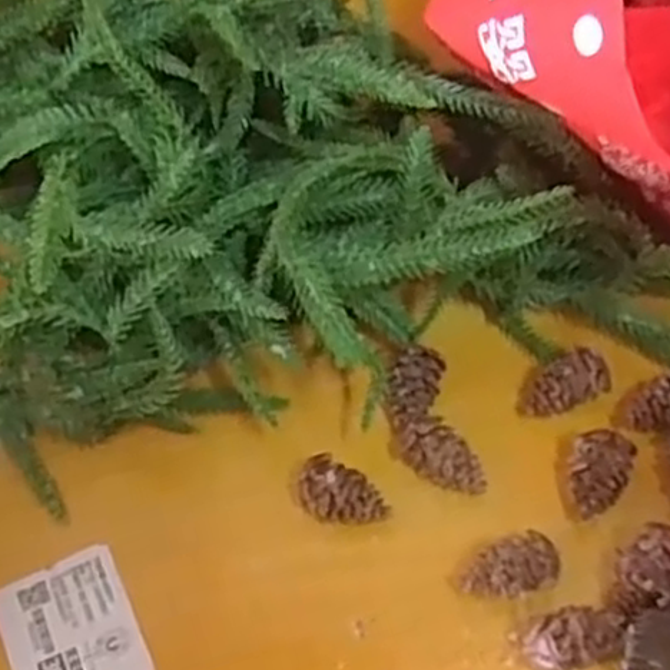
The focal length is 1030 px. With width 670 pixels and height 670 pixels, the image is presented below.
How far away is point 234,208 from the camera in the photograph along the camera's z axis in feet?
1.30

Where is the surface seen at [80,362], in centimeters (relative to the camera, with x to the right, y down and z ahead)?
(-10.3, 1.1, 41.0)

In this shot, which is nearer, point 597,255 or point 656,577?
point 656,577

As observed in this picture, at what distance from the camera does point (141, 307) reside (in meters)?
0.38

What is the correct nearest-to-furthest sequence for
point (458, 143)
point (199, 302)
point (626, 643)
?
point (626, 643) < point (199, 302) < point (458, 143)

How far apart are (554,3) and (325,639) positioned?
0.23m

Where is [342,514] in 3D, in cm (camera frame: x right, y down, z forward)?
(0.3, 6.8, 39.0)

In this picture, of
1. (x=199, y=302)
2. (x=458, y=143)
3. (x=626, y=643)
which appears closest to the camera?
(x=626, y=643)

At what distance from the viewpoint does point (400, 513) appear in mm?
406

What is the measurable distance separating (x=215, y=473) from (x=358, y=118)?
155 mm

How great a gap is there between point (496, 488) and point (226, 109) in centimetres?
18.7

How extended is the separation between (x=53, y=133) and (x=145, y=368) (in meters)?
0.10

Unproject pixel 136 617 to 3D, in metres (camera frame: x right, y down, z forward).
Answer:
(-0.075, 0.107, 0.387)

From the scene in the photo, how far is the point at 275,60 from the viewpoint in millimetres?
404

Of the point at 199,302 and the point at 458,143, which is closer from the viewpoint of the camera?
the point at 199,302

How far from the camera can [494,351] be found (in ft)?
1.44

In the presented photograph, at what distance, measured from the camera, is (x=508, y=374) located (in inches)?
17.02

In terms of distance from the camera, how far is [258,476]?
0.42 meters

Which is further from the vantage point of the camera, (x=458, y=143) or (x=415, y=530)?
(x=458, y=143)

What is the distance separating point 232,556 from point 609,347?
0.18 meters

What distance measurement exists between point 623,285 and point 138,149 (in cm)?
20.3

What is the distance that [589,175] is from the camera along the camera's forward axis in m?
0.40

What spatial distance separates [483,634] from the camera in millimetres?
379
